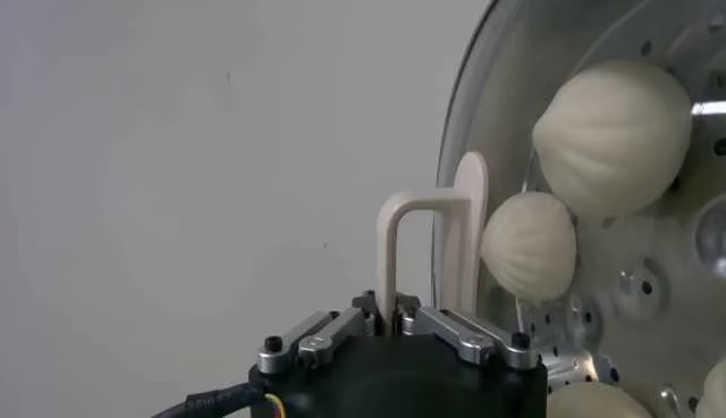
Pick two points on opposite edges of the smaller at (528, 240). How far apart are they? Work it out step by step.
Physical size ≈ 7.7 cm
Opposite edges: (528, 192), (528, 301)
Size in the image = 301 - 192 = 109 px
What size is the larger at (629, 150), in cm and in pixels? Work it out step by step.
Physical size ≈ 6.6 cm
Opposite edges: (564, 84), (667, 188)
Size in the image = √((667 - 564)² + (188 - 84)²) = 146 px
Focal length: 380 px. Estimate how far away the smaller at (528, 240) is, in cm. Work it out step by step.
Distance = focal length · physical size / size in the image = 380 · 7.7 / 109 = 26.8 cm
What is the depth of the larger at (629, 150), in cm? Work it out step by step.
Distance = focal length · physical size / size in the image = 380 · 6.6 / 146 = 17.2 cm
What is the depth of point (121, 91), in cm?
49.3
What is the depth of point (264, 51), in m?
0.488
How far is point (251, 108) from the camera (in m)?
0.500
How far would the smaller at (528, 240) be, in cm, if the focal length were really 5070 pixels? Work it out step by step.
Distance = focal length · physical size / size in the image = 5070 · 7.7 / 109 = 358.2 cm
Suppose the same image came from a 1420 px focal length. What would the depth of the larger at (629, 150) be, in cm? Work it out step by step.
Distance = focal length · physical size / size in the image = 1420 · 6.6 / 146 = 64.2 cm
